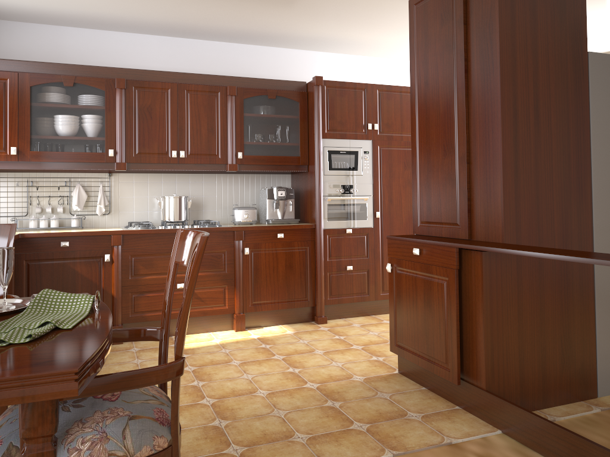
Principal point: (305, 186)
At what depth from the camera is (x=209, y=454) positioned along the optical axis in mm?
2097

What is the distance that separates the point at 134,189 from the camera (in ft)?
14.5

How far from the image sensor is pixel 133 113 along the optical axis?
399 cm

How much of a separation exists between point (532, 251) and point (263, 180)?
10.1ft

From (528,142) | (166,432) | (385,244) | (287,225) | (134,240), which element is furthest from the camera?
(385,244)

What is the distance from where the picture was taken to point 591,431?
2.29 m

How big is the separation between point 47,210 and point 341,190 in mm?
2354

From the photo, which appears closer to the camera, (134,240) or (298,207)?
(134,240)

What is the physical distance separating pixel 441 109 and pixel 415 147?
0.32 meters

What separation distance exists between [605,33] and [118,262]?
449cm

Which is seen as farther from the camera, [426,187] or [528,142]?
[426,187]

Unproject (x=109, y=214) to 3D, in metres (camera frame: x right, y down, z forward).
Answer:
(-1.61, 0.23, 4.34)

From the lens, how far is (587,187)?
2650mm

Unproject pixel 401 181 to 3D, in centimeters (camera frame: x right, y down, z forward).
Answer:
(86, -5, 470)

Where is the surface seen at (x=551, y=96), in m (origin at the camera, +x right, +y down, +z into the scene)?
(1.21, -0.44, 2.58)

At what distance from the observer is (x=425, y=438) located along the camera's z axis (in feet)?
7.27

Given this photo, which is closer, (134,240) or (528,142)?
(528,142)

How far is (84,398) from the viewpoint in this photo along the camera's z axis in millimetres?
1098

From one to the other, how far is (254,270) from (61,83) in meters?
2.00

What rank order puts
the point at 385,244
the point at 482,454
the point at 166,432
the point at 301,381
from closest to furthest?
the point at 166,432, the point at 482,454, the point at 301,381, the point at 385,244

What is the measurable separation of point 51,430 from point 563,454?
189 centimetres

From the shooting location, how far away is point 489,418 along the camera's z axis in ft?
7.68

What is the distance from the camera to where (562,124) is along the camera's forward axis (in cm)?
260
